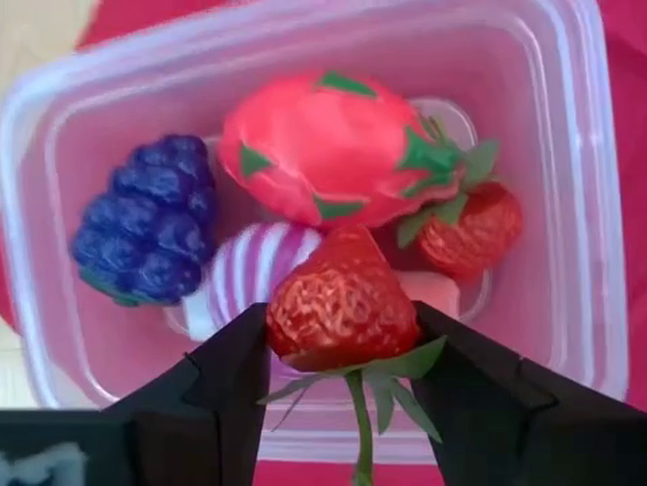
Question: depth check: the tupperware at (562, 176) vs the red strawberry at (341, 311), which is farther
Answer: the tupperware

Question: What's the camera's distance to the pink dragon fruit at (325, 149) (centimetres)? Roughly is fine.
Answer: about 11 cm

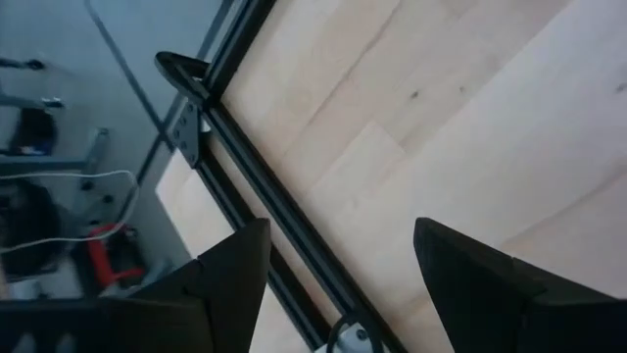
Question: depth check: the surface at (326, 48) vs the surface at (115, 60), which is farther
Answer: the surface at (115, 60)

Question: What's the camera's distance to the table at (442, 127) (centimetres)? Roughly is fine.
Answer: about 24 cm

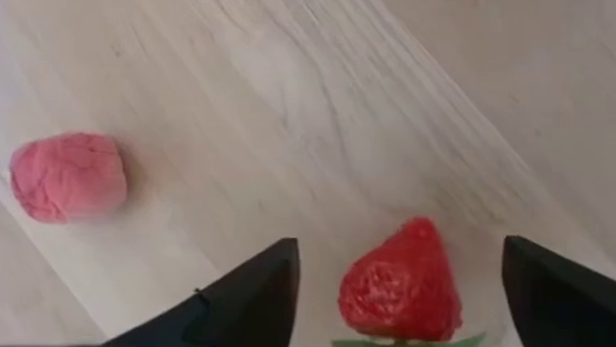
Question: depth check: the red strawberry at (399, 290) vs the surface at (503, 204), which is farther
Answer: the surface at (503, 204)

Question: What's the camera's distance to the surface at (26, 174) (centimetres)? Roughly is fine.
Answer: about 13 cm

